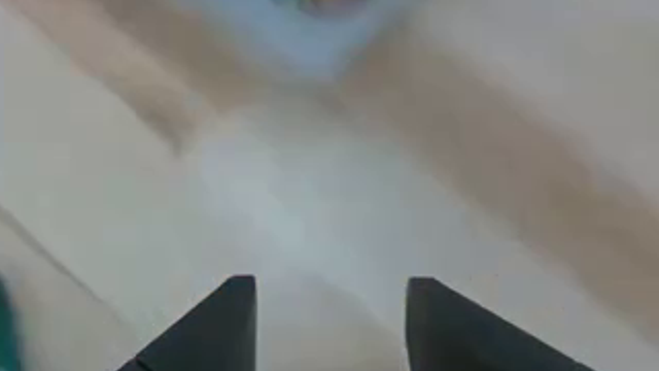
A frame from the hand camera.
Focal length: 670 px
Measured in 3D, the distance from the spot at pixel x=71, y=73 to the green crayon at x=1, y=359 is 8.3 centimeters.
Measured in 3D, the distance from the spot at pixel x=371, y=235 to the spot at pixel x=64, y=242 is 8.3 centimeters.
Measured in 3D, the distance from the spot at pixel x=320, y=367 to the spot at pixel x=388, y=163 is 6.1 centimeters.
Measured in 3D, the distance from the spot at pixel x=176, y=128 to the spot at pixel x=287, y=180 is 3.5 centimeters.
